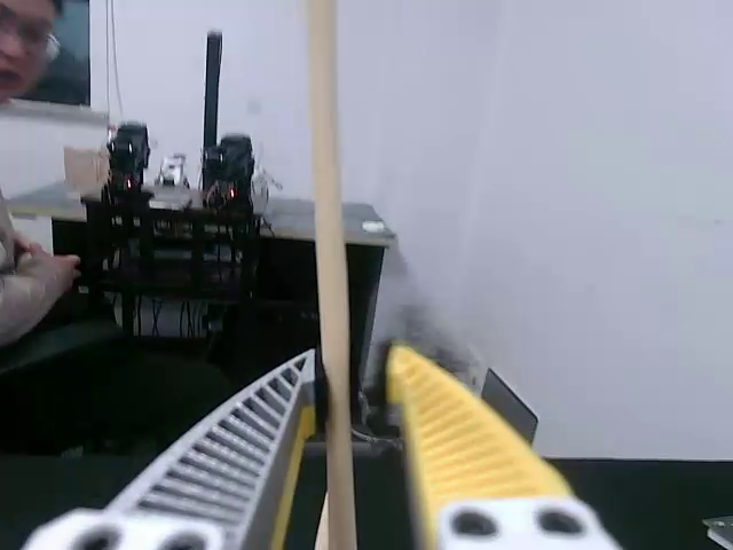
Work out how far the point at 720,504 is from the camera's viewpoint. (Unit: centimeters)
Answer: roughly 49.4 cm
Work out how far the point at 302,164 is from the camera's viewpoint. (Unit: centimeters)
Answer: roughly 180.1 cm
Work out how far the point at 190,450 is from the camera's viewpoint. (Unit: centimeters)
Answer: roughly 9.1 cm
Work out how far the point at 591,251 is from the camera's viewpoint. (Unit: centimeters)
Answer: roughly 114.6 cm
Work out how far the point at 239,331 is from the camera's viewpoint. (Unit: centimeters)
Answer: roughly 163.9 cm
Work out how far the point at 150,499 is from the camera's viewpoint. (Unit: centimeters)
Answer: roughly 8.0 cm
